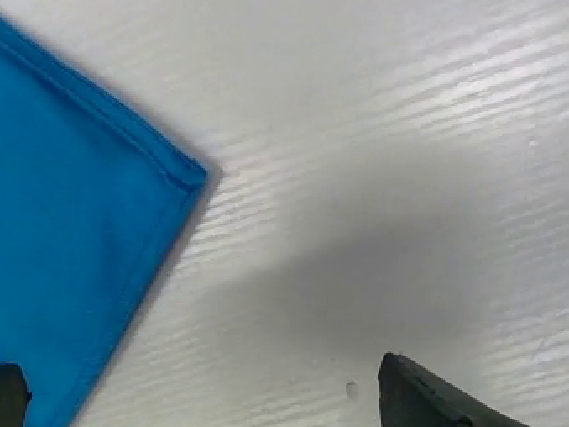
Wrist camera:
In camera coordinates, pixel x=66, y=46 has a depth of 20.8 centimetres.
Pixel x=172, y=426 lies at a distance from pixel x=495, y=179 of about 12.5 centimetres.
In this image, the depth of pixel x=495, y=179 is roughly 18.7 centimetres.
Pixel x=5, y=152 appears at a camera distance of 21.5 centimetres.
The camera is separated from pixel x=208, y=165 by 20.2 centimetres.
